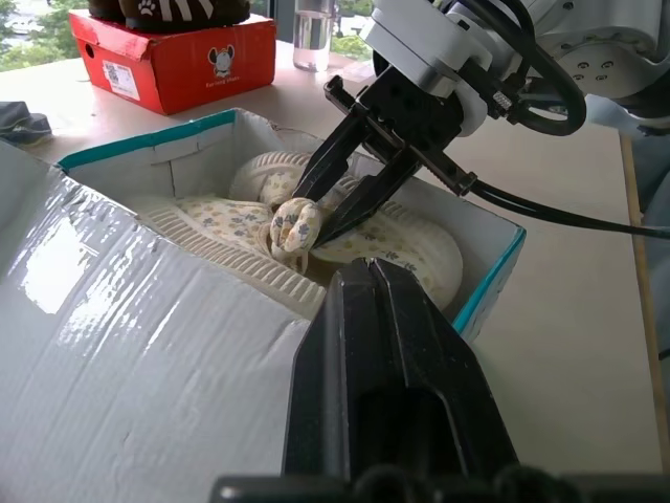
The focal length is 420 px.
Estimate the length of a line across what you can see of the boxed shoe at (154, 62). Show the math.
Physical span ≈ 23.7 cm
Opposite edges: (84, 61), (273, 66)
Apparent span = sqrt((273 - 84)^2 + (66 - 61)^2) = 189 px
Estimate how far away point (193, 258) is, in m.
0.15
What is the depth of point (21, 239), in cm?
18.6
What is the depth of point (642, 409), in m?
0.23
